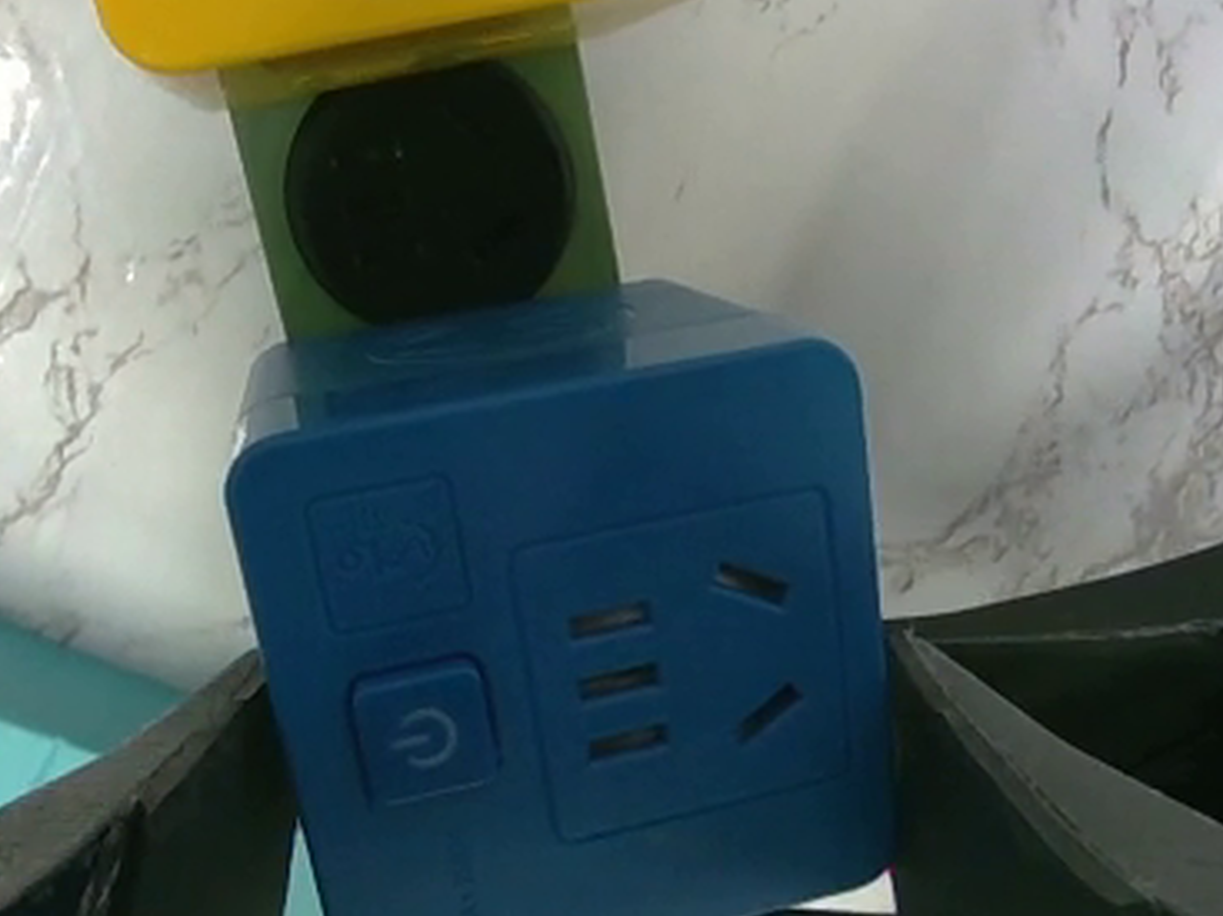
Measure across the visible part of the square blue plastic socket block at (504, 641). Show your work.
True span ≈ 5.7 cm
Opposite edges: (272, 688), (873, 568)
Apparent span = √((873 - 272)² + (688 - 568)²) = 613 px
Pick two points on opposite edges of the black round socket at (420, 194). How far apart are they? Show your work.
True span ≈ 3.6 cm
Opposite edges: (291, 216), (571, 170)
Apparent span = √((571 - 291)² + (216 - 170)²) = 284 px
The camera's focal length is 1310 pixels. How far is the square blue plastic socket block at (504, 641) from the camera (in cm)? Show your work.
Distance = focal length · true span / apparent span = 1310 · 5.7 / 613 = 12.2 cm
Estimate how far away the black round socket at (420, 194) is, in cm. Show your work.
Distance = focal length · true span / apparent span = 1310 · 3.6 / 284 = 16.6 cm
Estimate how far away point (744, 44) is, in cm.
21.7
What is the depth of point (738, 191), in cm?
22.5
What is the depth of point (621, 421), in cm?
11.7
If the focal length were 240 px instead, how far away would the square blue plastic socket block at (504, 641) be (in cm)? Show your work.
Distance = focal length · true span / apparent span = 240 · 5.7 / 613 = 2.2 cm
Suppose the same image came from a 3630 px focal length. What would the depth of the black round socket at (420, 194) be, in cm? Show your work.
Distance = focal length · true span / apparent span = 3630 · 3.6 / 284 = 46.0 cm
